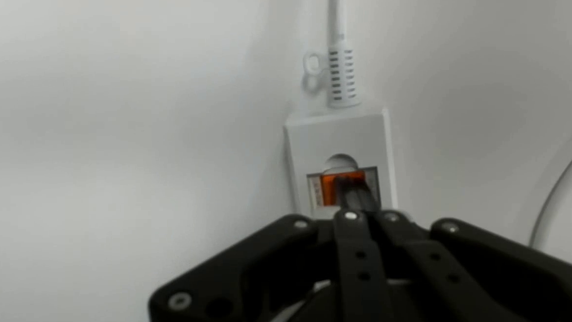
What's the depth of the surface at (179,224) in this frame in centimeters? Just the number.
23.2
What's the depth of the surface at (251,59) in this frame in centimeters? Just the number.
19.6
The surface at (245,21) and the surface at (61,225): how much farther off is the second one in centimeters? Just the number.
5.4
For this image, determine the depth of the orange switch at pixel (329,192). (in centimeters) Just the number.
17.0
